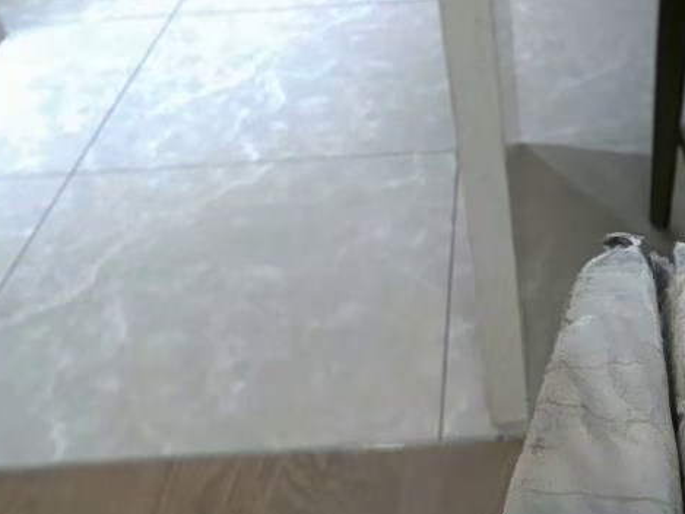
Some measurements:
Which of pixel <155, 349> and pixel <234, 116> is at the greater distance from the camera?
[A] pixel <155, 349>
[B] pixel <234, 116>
[B]
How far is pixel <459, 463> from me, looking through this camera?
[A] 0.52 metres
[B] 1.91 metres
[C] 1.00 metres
[C]
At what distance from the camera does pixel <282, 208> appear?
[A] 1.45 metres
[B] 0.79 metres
[A]
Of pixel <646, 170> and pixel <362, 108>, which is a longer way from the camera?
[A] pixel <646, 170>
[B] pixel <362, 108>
[B]
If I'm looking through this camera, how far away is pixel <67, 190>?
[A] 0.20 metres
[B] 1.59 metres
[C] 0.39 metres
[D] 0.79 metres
[B]
